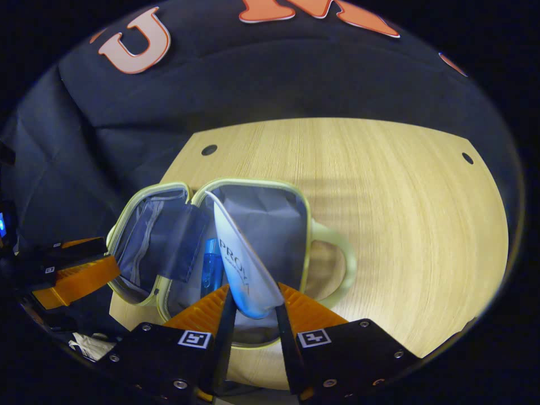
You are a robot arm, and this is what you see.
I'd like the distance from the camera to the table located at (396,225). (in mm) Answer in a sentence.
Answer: Relative to the camera, the table located at (396,225) sits at a depth of 275 millimetres.
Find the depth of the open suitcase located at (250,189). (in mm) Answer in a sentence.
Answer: The depth of the open suitcase located at (250,189) is 323 millimetres.
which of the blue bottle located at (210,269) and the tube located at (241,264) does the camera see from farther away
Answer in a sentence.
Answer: Out of the blue bottle located at (210,269) and the tube located at (241,264), the one further from the camera is the blue bottle.
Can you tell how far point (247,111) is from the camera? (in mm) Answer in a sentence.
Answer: Seen from the camera, point (247,111) lies at a depth of 471 millimetres.
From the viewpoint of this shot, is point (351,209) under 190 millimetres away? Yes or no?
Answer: no
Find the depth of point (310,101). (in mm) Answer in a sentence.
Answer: Point (310,101) lies at roughly 410 millimetres from the camera.
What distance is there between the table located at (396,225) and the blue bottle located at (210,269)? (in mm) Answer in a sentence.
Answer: The straight-line distance between the table located at (396,225) and the blue bottle located at (210,269) is 344 millimetres.
